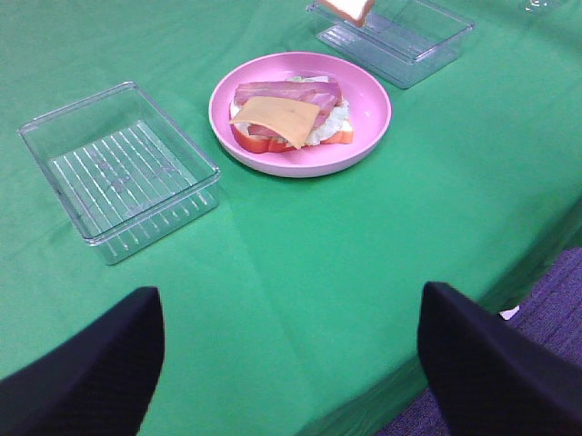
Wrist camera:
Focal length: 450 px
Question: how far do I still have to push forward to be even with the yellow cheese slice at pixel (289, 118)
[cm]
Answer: 37.7

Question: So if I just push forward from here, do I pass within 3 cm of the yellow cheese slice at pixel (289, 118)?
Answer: Yes.

